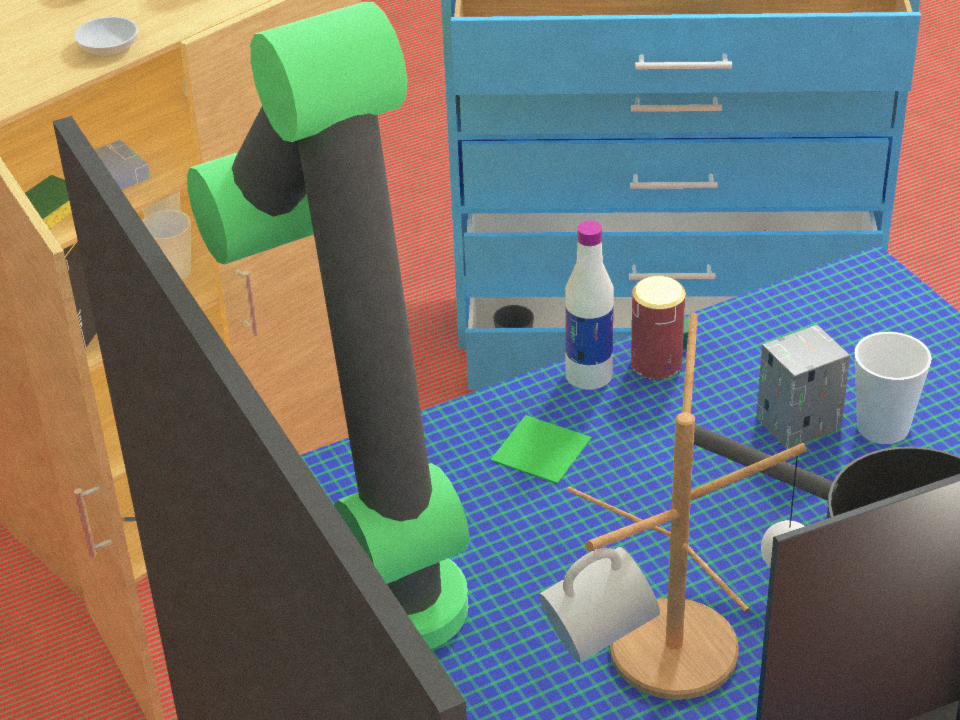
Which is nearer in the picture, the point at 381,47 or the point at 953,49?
the point at 381,47

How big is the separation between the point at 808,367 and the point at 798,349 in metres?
0.035

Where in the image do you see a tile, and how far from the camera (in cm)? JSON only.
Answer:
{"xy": [541, 449], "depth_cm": 228.7}

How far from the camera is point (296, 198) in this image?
1.850 meters

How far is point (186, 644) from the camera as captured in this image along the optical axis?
7.229 ft

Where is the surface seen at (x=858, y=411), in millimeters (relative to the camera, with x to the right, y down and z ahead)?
(462, 63, 2276)

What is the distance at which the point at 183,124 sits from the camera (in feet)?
9.660

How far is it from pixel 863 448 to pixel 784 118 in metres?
1.102

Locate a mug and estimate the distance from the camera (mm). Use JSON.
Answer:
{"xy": [599, 602], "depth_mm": 1811}

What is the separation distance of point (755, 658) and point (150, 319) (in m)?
0.755

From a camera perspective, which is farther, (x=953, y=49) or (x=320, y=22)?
(x=953, y=49)

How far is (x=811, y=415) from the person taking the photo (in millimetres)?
2258

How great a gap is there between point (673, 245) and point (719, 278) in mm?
114

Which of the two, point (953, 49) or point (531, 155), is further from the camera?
point (953, 49)

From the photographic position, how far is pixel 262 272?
2.999 m

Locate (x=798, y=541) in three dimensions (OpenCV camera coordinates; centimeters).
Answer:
(27.1, 15.4, 158.3)

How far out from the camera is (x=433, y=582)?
2.030 metres

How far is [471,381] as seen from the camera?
3.471 metres

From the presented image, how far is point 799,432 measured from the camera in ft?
7.436
